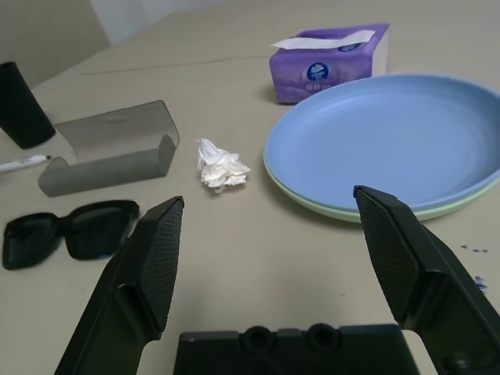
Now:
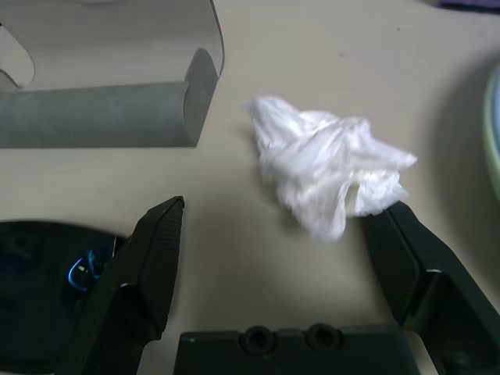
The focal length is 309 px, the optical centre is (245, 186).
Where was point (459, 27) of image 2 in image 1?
[287, 112]
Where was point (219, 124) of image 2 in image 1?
[176, 166]
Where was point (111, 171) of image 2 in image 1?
[126, 192]
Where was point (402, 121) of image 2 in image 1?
[257, 153]
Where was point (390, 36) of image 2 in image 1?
[257, 119]
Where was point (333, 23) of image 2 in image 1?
[232, 116]
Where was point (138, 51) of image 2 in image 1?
[133, 141]
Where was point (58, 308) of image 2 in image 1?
[110, 239]
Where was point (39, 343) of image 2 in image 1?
[104, 251]
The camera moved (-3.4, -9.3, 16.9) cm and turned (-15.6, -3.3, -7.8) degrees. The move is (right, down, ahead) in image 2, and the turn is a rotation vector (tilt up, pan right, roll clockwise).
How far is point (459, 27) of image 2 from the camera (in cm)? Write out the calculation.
In image 1: (287, 112)
Lens distortion: small
Corrected for the turn = (287, 112) rotated by (15.6, 3.3, 7.8) degrees = (328, 22)
Disparity in x = 328 − 459 = -131 px
Pixels from centre = 328 − 245 = 83 px
Depth = (focal length × move right − pixels from centre × move ahead) ÷ disparity = (309 × (-3.4) − 83 × 16.9) ÷ (-131) = (-1050.6 − 1402.7) ÷ (-131) = -2453.3 ÷ (-131) = 18.7 cm
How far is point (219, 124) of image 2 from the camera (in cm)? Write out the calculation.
In image 1: (176, 166)
Lens distortion: small
Corrected for the turn = (176, 166) rotated by (15.6, 3.3, 7.8) degrees = (200, 70)
Disparity in y = 70 − 124 = -54 px
Pixels from centre = 70 − 186 = -116 px
Depth = (focal length × move down − pixels from centre × move ahead) ÷ disparity = (309 × (-9.3) − (-116) × 16.9) ÷ (-54) = (-2873.7 − (-1960.4)) ÷ (-54) = -913.3 ÷ (-54) = 16.9 cm
